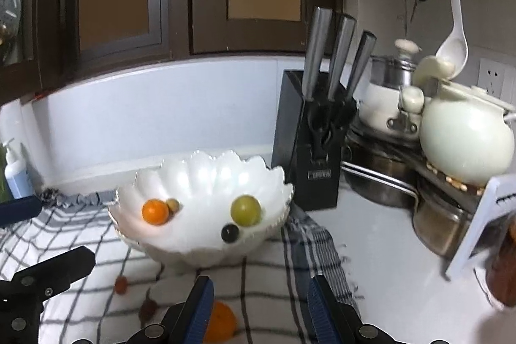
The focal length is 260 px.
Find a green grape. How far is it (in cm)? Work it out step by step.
Position in the image: (245, 210)
Endpoints: (231, 218), (260, 204)
Size in pixels = sqrt((260 - 231)**2 + (218 - 204)**2) = 32 px
True size ~ 4.7 cm
Distance = focal length * true size / size in pixels = 260 * 4.7 / 32 = 38.2 cm
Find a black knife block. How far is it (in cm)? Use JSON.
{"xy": [306, 149], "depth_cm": 39.4}
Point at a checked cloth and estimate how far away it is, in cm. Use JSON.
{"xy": [266, 284], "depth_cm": 31.4}
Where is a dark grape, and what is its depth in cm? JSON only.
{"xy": [230, 233], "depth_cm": 35.7}
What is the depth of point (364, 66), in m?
0.284
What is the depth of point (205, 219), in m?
0.415
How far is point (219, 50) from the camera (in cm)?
47.6
